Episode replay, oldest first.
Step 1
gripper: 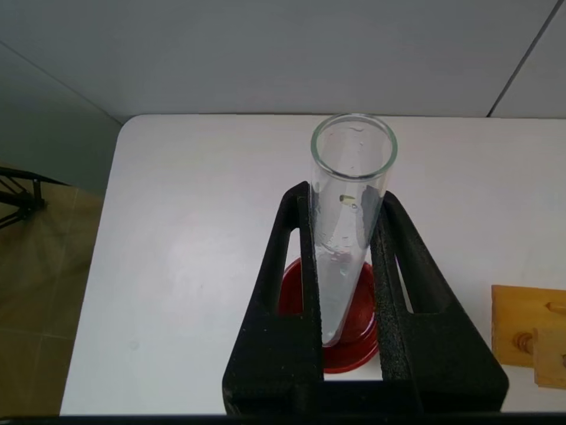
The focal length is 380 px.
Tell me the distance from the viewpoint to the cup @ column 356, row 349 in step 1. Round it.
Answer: 26 centimetres
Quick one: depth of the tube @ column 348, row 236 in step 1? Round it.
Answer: 12 centimetres
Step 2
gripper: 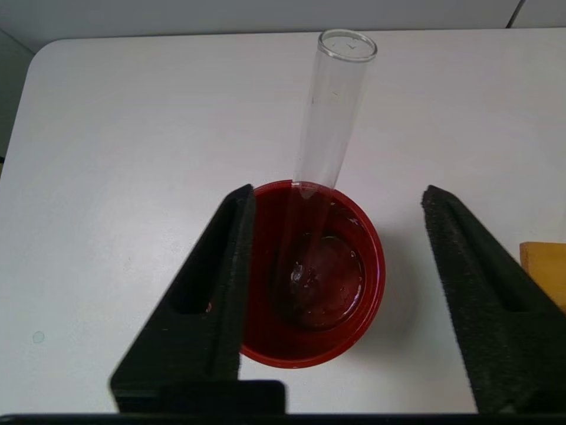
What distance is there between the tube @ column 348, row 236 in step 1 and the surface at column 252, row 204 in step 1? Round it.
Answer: 28 centimetres
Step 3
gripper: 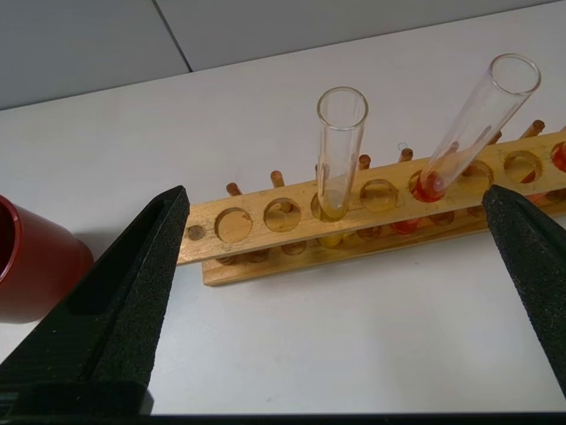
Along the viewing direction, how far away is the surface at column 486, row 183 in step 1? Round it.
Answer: 34 centimetres
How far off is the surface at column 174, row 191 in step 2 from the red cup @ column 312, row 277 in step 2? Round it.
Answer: 12 centimetres
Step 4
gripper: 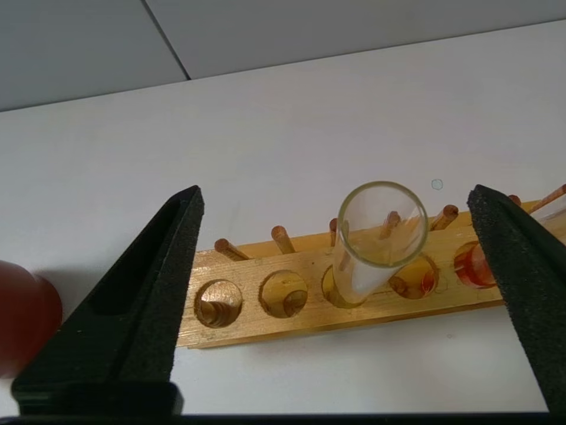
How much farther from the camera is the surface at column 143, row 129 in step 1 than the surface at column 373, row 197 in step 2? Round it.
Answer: 18 centimetres
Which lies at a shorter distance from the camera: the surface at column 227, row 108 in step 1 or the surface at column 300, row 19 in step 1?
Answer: The surface at column 300, row 19 in step 1
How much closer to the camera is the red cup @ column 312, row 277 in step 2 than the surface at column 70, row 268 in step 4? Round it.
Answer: 4 centimetres
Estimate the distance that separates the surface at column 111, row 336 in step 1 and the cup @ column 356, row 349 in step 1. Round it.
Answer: 26 centimetres
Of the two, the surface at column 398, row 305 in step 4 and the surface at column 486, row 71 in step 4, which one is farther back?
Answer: The surface at column 486, row 71 in step 4
